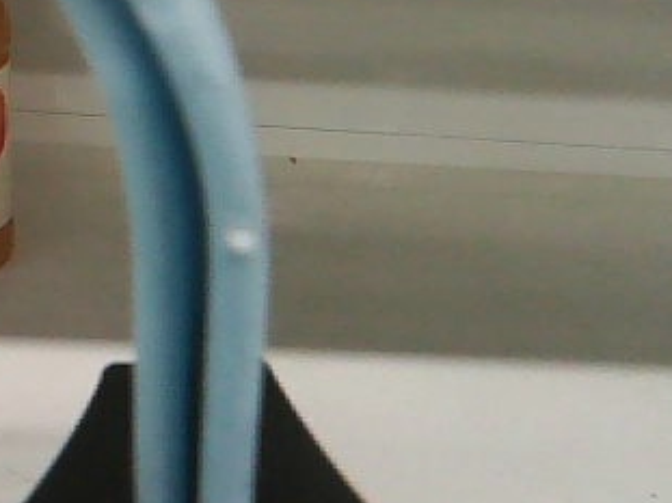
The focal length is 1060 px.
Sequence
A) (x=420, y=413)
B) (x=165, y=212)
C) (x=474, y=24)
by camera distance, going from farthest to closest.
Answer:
(x=474, y=24) → (x=420, y=413) → (x=165, y=212)

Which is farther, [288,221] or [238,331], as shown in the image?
[288,221]

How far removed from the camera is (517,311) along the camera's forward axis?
549mm

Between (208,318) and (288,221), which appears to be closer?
(208,318)

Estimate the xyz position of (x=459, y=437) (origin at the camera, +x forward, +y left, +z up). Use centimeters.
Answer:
(46.1, -4.9, -7.6)

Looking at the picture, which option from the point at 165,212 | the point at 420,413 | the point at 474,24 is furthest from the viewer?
the point at 474,24

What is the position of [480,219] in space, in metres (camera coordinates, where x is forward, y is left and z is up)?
(0.629, -0.081, 0.019)

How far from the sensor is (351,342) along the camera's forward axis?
506 millimetres

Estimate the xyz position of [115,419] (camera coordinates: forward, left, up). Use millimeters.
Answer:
(112, 23, -18)

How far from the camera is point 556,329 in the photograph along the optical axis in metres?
0.542

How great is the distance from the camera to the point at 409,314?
532 mm

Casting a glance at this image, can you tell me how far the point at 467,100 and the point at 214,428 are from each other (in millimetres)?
596

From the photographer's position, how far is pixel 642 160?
2.274 feet

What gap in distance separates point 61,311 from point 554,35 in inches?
13.31

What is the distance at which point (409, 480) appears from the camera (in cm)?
43.4

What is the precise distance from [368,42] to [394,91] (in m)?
0.036

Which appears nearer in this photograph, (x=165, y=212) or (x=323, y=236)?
(x=165, y=212)

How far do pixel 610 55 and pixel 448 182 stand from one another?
0.123 m

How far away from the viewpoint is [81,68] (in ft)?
1.944

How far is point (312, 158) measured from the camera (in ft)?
2.158

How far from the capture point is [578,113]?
2.226 feet

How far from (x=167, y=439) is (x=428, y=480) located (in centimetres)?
36.0
